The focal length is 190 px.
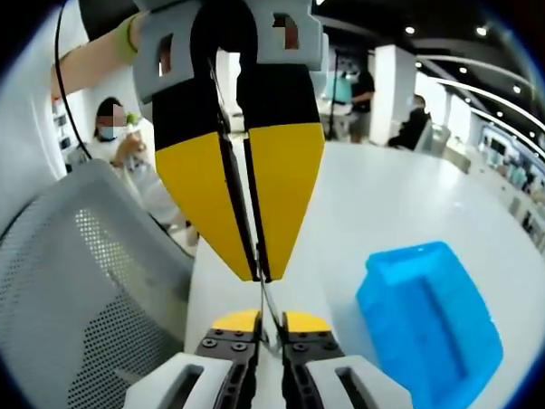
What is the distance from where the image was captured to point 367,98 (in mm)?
1925

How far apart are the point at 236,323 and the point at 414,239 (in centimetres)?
28.6

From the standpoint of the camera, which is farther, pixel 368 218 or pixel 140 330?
pixel 368 218

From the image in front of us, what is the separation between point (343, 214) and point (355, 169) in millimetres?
218

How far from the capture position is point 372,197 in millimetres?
339

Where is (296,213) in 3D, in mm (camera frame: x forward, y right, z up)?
(52, 7, -2)

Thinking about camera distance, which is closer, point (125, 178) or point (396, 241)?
point (396, 241)

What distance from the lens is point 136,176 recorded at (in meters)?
0.760

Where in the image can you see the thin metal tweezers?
(264,297)

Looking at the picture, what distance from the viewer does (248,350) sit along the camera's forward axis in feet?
0.190

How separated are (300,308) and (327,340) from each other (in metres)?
0.103

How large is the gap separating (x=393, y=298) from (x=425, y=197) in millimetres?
383

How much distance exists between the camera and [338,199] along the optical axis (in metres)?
0.328

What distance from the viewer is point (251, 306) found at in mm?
161

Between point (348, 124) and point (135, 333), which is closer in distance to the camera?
point (135, 333)

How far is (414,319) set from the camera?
0.130 metres

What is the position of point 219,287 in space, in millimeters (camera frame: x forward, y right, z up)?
(178, -54, -84)

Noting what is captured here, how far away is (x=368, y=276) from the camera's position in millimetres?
146
